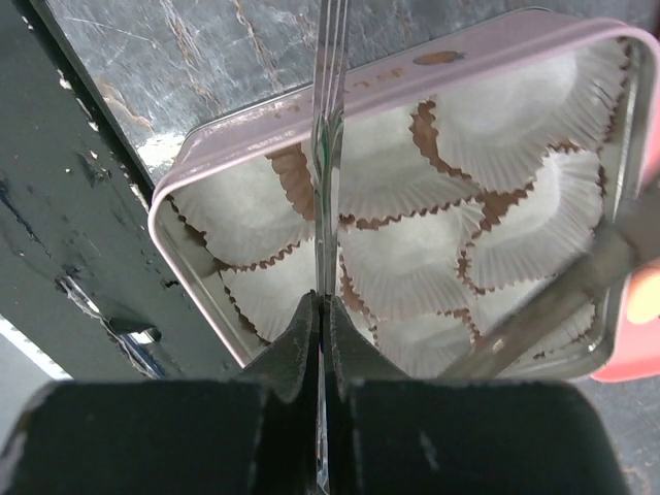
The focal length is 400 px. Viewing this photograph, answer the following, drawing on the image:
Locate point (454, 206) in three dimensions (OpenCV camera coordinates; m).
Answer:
(0.057, -0.019, 0.182)

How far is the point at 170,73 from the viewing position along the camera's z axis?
16.9 cm

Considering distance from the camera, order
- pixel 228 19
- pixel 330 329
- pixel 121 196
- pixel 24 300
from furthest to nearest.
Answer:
1. pixel 24 300
2. pixel 121 196
3. pixel 228 19
4. pixel 330 329

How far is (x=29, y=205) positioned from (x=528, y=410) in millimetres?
233

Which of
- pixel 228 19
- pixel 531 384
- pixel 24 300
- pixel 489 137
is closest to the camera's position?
pixel 531 384

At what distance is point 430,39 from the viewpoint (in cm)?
16.9

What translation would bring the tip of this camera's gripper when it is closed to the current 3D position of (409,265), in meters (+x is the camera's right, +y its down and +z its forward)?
(0.044, -0.012, 0.057)

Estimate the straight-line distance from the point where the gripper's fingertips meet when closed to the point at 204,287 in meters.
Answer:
0.062

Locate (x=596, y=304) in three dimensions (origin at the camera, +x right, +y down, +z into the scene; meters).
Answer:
(0.145, 0.030, 0.216)

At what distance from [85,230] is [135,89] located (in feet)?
0.268

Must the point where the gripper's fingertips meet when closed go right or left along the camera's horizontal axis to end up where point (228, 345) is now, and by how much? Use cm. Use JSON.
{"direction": "left", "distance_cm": 4.4}

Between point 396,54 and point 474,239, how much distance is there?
0.089 metres

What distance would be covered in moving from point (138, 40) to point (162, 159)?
0.051 m

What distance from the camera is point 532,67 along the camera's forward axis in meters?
0.172

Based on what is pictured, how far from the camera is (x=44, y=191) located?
0.193 meters

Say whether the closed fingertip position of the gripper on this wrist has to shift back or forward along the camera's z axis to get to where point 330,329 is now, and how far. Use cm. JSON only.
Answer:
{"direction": "back", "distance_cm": 4.1}

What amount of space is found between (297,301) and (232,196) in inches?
2.75

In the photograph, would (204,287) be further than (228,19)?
Yes

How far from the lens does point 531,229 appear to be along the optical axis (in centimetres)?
20.5

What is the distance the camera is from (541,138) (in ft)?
0.552

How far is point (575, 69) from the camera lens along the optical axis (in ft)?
0.532

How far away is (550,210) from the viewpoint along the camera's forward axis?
0.198 meters

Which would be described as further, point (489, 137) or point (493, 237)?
point (493, 237)

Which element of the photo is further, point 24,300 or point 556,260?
point 24,300

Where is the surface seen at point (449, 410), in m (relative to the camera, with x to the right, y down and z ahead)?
(0.010, 0.013, 0.032)

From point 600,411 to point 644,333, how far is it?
106 mm

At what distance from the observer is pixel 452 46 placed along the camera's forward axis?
154 millimetres
